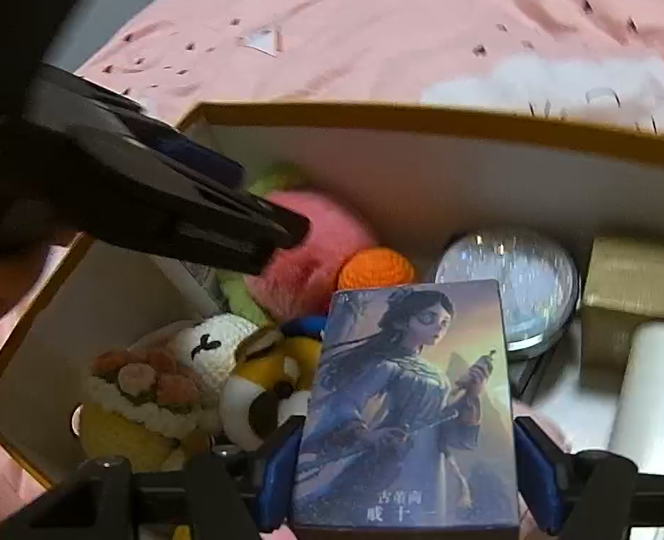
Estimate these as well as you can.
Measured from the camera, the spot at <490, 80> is 368 millimetres away.
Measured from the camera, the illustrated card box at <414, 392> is 120 millimetres away.
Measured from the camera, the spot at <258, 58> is 540 millimetres away.
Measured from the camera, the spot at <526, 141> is 214 millimetres away.
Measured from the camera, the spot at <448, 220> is 278 millimetres away.
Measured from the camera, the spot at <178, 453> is 231 millimetres away.
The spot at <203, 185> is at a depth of 181 millimetres.
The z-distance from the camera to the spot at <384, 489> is 102 millimetres.
